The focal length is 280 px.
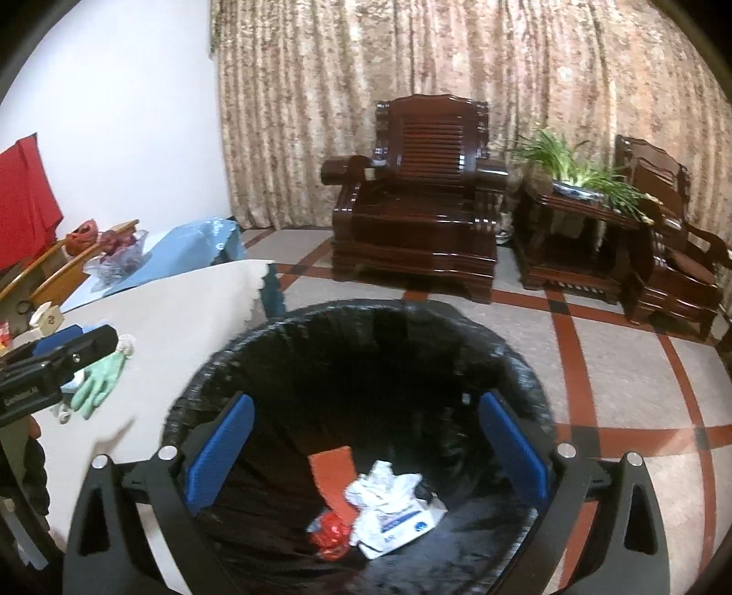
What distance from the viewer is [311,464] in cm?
37.3

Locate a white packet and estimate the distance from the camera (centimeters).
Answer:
(402, 527), 29.7 centimeters

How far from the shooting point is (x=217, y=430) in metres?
0.079

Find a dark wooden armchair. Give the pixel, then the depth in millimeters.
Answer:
[421,197], 1484 millimeters

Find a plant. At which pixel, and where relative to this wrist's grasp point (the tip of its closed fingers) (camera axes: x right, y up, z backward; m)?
(576,197), offset (1.002, 0.581, -0.849)

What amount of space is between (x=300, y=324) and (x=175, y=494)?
27.5 centimetres

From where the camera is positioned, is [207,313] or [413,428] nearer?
[413,428]

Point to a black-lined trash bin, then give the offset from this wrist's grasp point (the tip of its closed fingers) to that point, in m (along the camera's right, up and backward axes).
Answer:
[256, 348], offset (-0.124, -0.005, -0.167)

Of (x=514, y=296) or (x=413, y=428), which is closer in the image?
(x=413, y=428)

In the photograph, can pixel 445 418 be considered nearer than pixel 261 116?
Yes

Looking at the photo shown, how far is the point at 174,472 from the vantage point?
5.6cm

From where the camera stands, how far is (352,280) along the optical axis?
1.469 metres

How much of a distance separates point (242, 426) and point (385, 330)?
9.33 inches

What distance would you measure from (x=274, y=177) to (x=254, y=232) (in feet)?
1.805

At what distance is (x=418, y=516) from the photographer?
12.03 inches

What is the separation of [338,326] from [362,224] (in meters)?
1.014

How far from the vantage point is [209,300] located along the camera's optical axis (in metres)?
0.441

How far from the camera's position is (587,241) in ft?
4.835

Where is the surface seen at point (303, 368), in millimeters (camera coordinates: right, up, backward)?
(-77, -70, -335)

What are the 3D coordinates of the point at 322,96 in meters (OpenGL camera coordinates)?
(-0.327, 1.620, -1.640)

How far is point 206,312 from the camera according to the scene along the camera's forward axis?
1.341 ft
